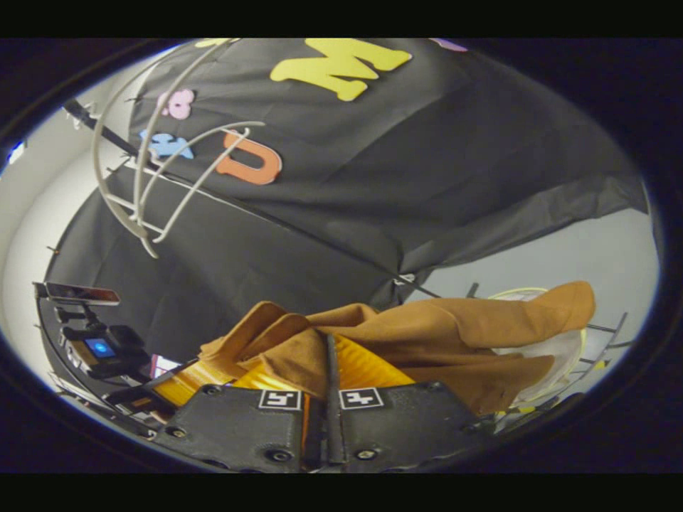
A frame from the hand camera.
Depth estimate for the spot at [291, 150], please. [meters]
Close to 0.99 meters.
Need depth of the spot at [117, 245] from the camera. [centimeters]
The depth is 85 centimeters.
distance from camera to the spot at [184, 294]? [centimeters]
About 111 centimeters from the camera.
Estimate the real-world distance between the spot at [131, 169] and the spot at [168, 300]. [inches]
I get 35 inches.
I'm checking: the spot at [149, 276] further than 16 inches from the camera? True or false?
true
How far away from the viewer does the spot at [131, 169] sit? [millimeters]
I'd estimate 680 millimeters.
